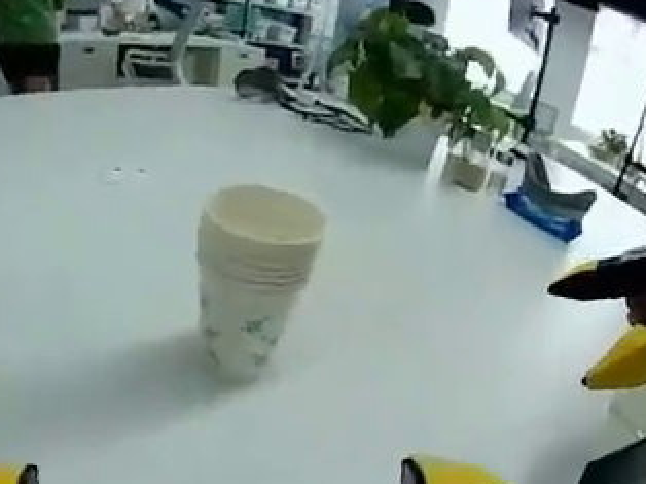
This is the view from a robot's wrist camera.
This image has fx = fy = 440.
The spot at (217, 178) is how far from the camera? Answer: 22.8 in
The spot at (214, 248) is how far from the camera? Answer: 9.0 in
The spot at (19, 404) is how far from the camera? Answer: 8.0 in
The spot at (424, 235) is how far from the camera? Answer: 23.0 in
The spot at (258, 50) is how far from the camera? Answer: 125.2 in
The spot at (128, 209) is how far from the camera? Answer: 17.5 in
